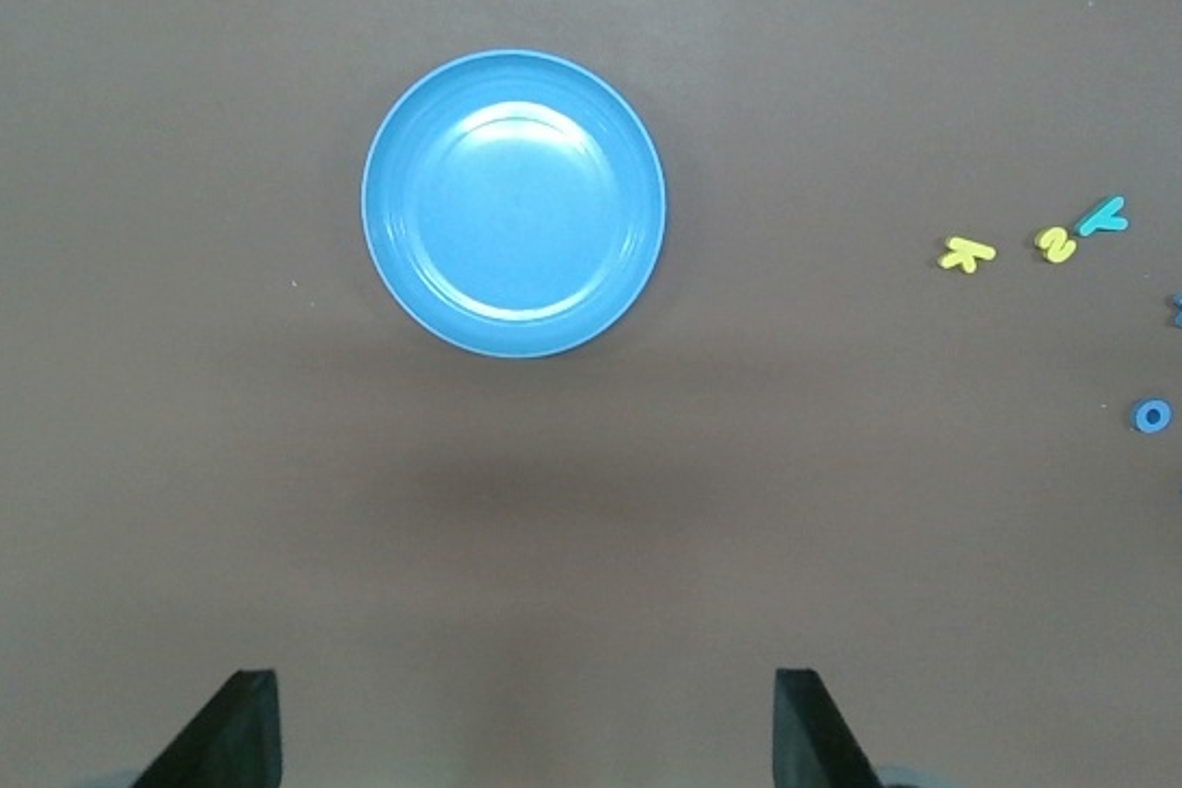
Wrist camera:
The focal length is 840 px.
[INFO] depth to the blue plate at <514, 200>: 56.0 centimeters
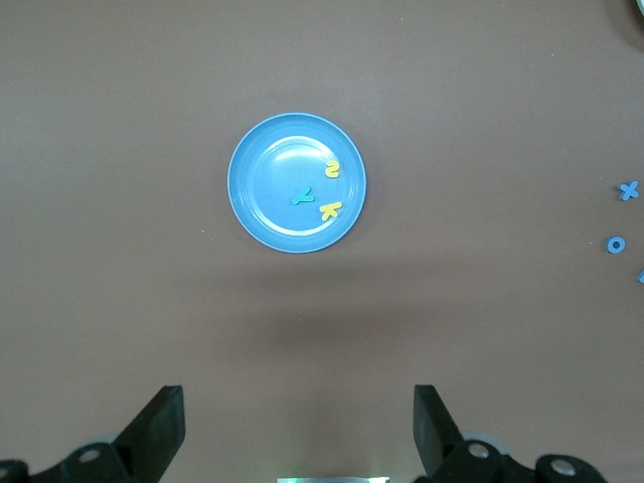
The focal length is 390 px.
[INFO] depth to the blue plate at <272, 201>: 57.5 centimeters
